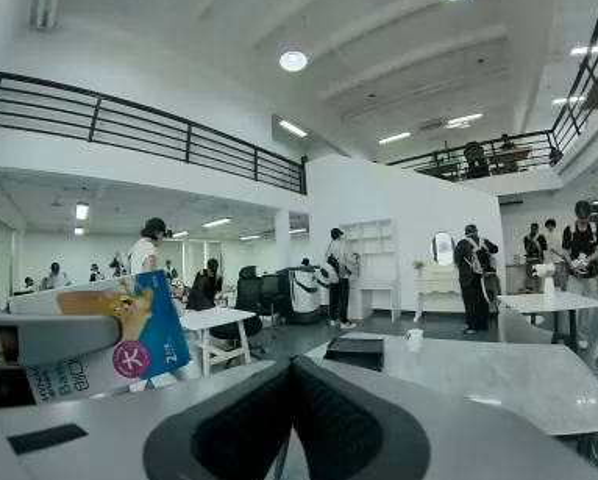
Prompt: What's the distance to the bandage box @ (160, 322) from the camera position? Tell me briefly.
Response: 17 cm, roughly.

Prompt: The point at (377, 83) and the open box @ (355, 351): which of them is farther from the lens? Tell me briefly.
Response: Probably the point at (377, 83).

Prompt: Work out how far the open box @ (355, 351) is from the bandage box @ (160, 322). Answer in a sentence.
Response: I'd say 94 cm.

